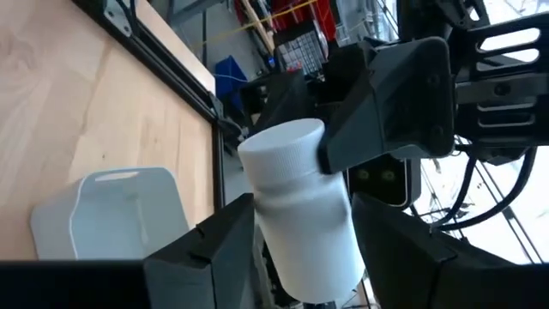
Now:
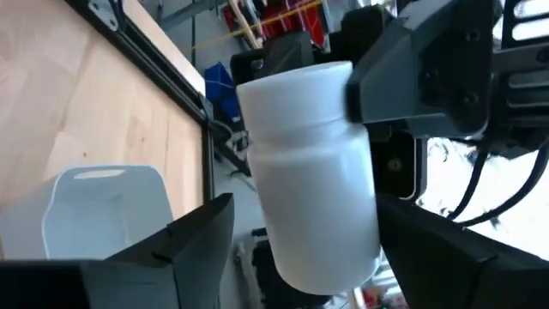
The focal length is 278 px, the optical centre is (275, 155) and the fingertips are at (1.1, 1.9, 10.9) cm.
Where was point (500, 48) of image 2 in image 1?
[467, 79]
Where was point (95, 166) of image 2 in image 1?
[114, 170]
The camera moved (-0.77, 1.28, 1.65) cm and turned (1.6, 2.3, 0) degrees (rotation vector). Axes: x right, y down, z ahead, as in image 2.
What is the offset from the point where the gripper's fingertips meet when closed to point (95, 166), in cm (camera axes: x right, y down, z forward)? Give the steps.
Same point in image 1: (114, 170)
Lens distortion: small
Corrected for the turn = (114, 170) rotated by (-1.6, -2.3, 0) degrees = (98, 178)
Shift in y = 178 - 166 = 12 px
Pixels from centre = 178 - 155 = 23 px
Depth = (focal length * move down - pixels from centre * move ahead) / shift = (278 * 1.28 - 23 * 1.65) / 12 = (355.84 - 37.95) / 12 = 317.89 / 12 = 26.5 cm
Right of the camera ≈ -17.3 cm
Down from the camera ≈ 1.1 cm
From the fingertips = (right, down, depth) - fingertips = (-17.3, 1.1, 26.5) - (1.1, 1.9, 10.9) = (-18.4, -0.8, 15.6) cm
Is that point where the fingertips would close? no
